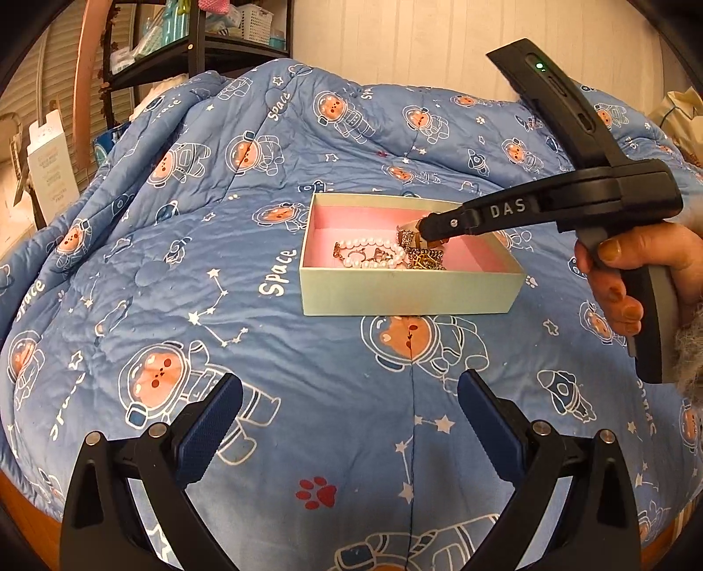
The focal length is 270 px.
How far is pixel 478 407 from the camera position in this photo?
8.8 cm

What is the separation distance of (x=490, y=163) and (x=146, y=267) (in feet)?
2.10

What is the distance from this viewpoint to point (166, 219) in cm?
34.1

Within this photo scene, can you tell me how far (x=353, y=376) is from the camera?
178 millimetres

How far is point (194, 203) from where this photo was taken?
0.36 m

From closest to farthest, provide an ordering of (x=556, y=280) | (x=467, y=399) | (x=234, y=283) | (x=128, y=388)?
(x=467, y=399) → (x=128, y=388) → (x=234, y=283) → (x=556, y=280)

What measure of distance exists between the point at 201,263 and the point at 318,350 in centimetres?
17.2

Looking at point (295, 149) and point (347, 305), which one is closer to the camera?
point (347, 305)

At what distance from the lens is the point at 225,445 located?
0.13 meters

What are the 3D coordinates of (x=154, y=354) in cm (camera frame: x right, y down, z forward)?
(-15.9, 4.7, 17.1)

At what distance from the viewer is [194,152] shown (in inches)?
12.93

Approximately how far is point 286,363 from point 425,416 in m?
0.10

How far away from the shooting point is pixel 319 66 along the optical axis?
0.98 m

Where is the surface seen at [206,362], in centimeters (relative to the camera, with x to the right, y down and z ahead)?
(-10.6, 4.9, 17.3)

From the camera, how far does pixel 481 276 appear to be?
0.656 feet

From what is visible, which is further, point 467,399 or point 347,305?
point 347,305

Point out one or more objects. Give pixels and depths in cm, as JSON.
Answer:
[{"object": "quilt", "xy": [308, 395], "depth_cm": 16.3}]

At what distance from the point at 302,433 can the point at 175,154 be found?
0.43 metres
